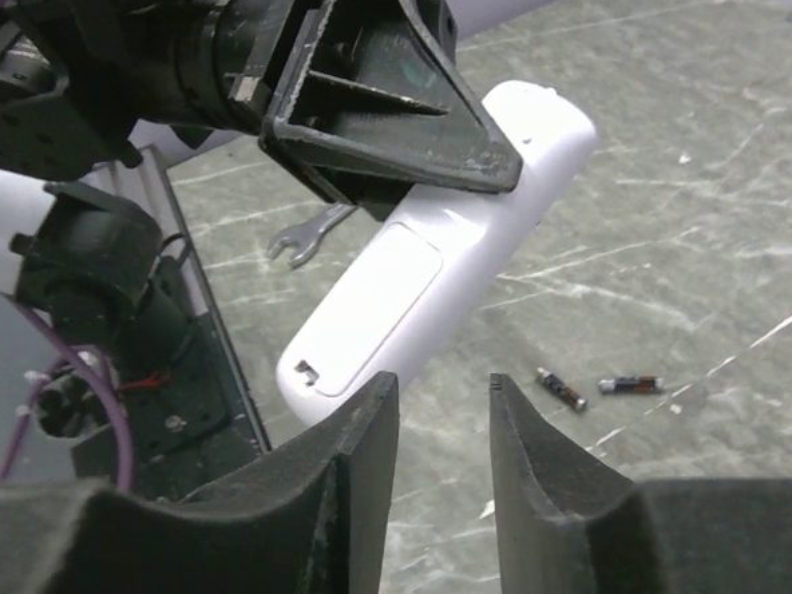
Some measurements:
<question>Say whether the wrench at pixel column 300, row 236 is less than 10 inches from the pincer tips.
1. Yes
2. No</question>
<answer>2.</answer>
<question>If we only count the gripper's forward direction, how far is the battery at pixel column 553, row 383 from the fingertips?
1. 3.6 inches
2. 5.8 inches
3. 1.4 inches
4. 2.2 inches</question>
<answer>2.</answer>
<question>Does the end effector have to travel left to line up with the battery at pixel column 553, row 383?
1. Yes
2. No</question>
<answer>2.</answer>
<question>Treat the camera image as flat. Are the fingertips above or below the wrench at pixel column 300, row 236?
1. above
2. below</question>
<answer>2.</answer>
